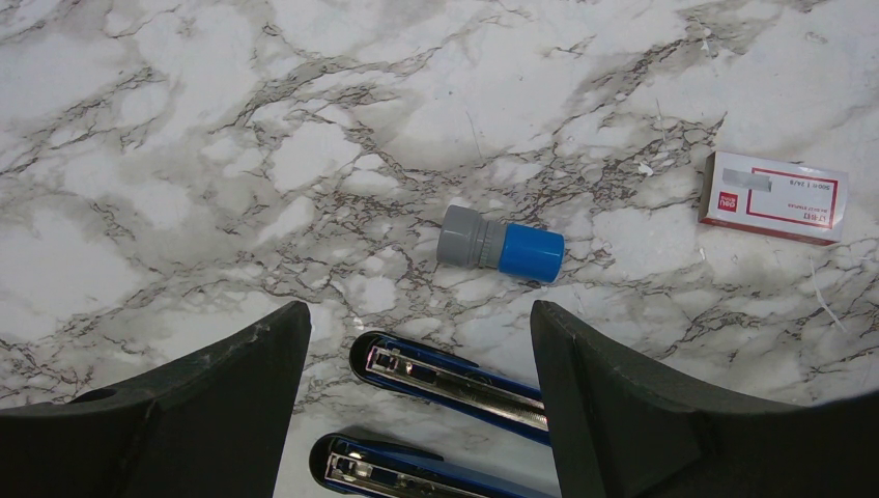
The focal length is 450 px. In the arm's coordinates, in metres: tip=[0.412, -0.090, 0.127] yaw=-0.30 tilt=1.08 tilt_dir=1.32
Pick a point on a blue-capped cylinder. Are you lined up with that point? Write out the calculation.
Blue-capped cylinder: pixel (520, 249)
Spot straight below the gripper: (447, 326)
Gap right in the image ≈ 0.041 m
Gap up in the image ≈ 0.038 m
Image right, in the arm's axes = (cos(yaw), sin(yaw)) = (cos(-0.30), sin(-0.30)) = (0.955, -0.296)
Image up, in the arm's axes = (-sin(yaw), cos(yaw)) = (0.296, 0.955)
Move = gap right × image right + gap up × image up = 0.041 × (0.955, -0.296) + 0.038 × (0.296, 0.955) = (0.050, 0.024) m
Goal = tip + move = (0.412, -0.090) + (0.050, 0.024) = (0.462, -0.066) m
Length of the move = √(0.050² + 0.024²) = 0.055 m
Lined up (within 0.02 m)? 0.055 ≥ 0.02, so no
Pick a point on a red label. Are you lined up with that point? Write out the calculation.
Red label: pixel (728, 202)
Spot straight below the gripper: (447, 326)
Gap right in the image ≈ 0.154 m
Gap up in the image ≈ 0.063 m
Image right, in the arm's axes = (cos(yaw), sin(yaw)) = (cos(-0.30), sin(-0.30)) = (0.955, -0.296)
Image up, in the arm's axes = (-sin(yaw), cos(yaw)) = (0.296, 0.955)
Move = gap right × image right + gap up × image up = 0.154 × (0.955, -0.296) + 0.063 × (0.296, 0.955) = (0.166, 0.015) m
Goal = tip + move = (0.412, -0.090) + (0.166, 0.015) = (0.578, -0.075) m
Length of the move = √(0.166² + 0.015²) = 0.167 m
Lined up (within 0.02 m)? 0.167 ≥ 0.02, so no
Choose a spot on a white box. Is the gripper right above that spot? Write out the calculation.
White box: pixel (770, 197)
Spot straight below the gripper: (447, 326)
Gap right in the image ≈ 0.177 m
Gap up in the image ≈ 0.066 m
Image right, in the arm's axes = (cos(yaw), sin(yaw)) = (cos(-0.30), sin(-0.30)) = (0.955, -0.296)
Image up, in the arm's axes = (-sin(yaw), cos(yaw)) = (0.296, 0.955)
Move = gap right × image right + gap up × image up = 0.177 × (0.955, -0.296) + 0.066 × (0.296, 0.955) = (0.189, 0.011) m
Goal = tip + move = (0.412, -0.090) + (0.189, 0.011) = (0.601, -0.079) m
Length of the move = √(0.189² + 0.011²) = 0.189 m
Lined up (within 0.02 m)? 0.189 ≥ 0.02, so no
